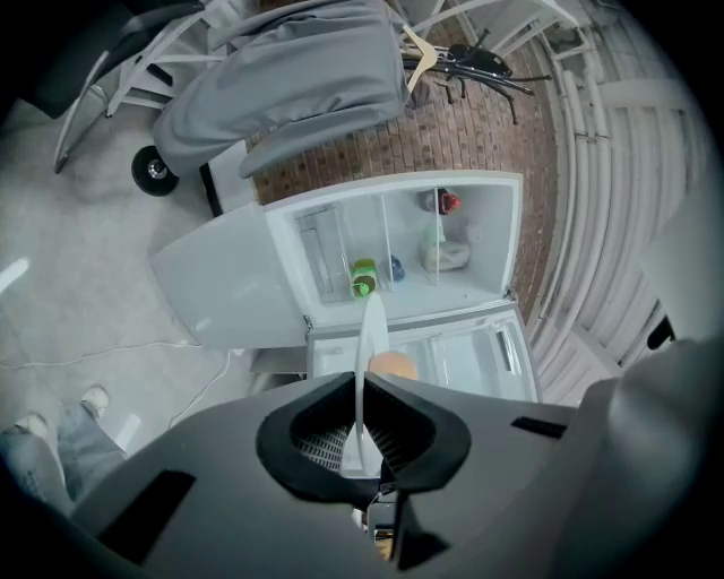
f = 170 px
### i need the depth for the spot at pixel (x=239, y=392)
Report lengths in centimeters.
86.8 centimeters.

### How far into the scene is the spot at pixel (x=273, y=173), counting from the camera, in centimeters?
82.0 centimeters.

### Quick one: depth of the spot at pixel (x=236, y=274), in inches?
18.6 inches.

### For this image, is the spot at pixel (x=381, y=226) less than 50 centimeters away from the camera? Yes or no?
No.

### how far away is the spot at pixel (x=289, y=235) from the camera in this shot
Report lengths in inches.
19.6 inches.

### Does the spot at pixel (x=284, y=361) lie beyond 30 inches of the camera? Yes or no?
Yes.

